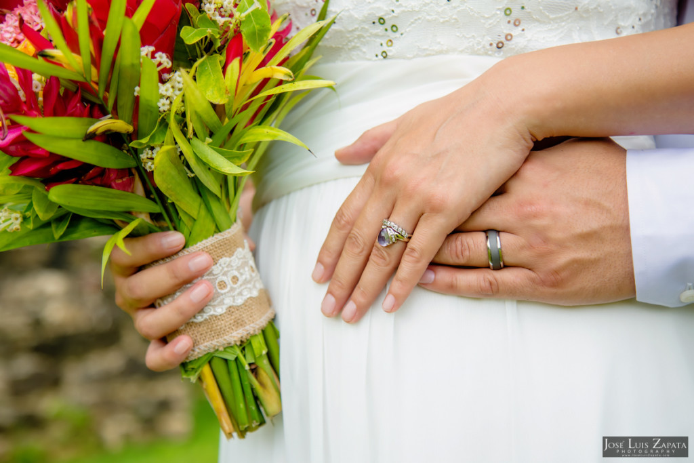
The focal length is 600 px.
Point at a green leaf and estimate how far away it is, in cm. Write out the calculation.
Position in the image: (84, 150)
Edges: (24, 135), (137, 163)
Span in the image = sqrt((137 - 24)^2 + (163 - 135)^2) = 116 px
Real span: about 7.0 cm
Depth = focal length * real span / span in the image = 600 * 7.0 / 116 = 36.2 cm
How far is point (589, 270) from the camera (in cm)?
37.2
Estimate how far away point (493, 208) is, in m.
0.387
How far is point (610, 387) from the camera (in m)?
0.380
